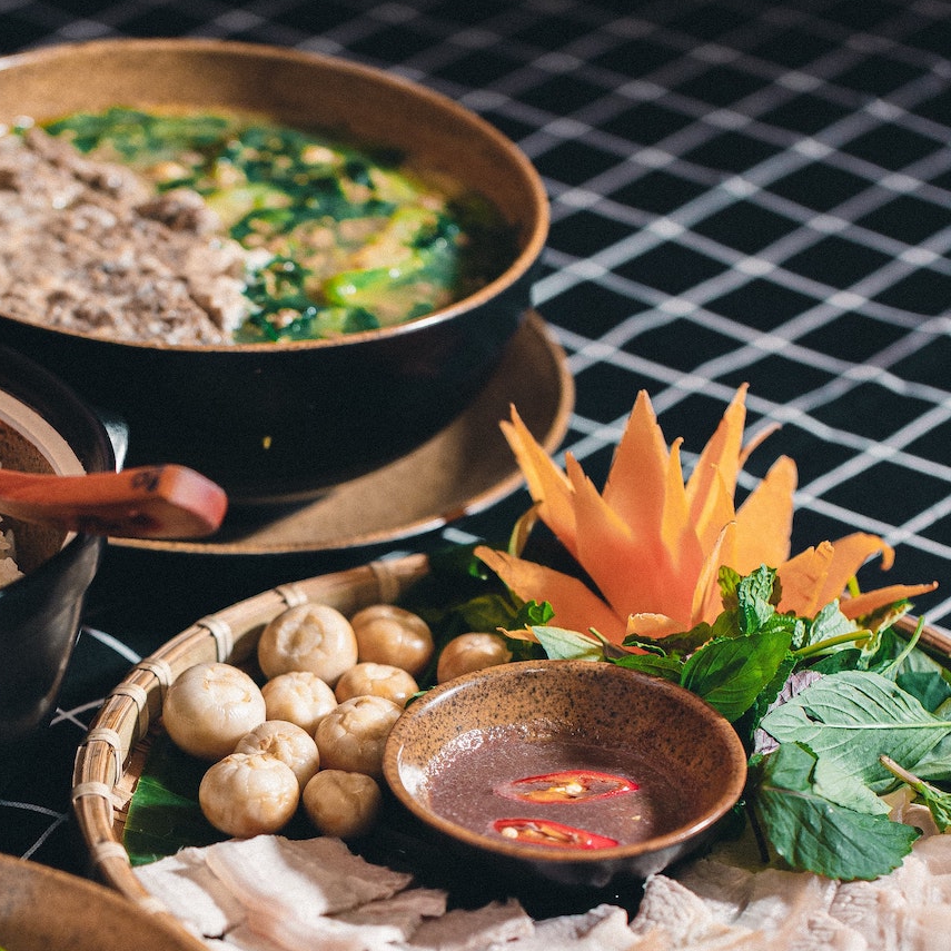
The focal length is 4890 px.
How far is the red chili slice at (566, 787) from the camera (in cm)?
135.6
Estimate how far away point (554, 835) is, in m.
1.333
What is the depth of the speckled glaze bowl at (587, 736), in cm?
135.9
